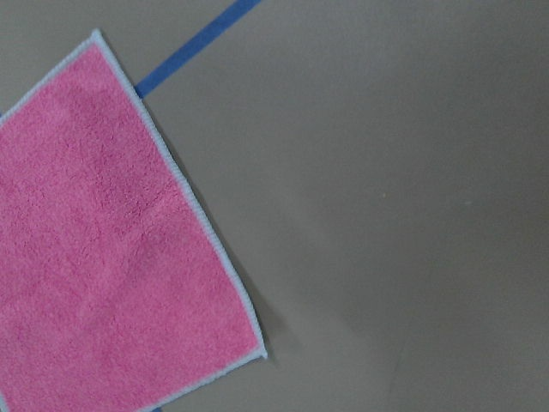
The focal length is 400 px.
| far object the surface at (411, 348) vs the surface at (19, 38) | The surface at (19, 38) |
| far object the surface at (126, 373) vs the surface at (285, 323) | The surface at (126, 373) |
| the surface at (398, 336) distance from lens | 220 mm |
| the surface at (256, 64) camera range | 230 mm |
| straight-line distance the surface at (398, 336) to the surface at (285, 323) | 65 mm |
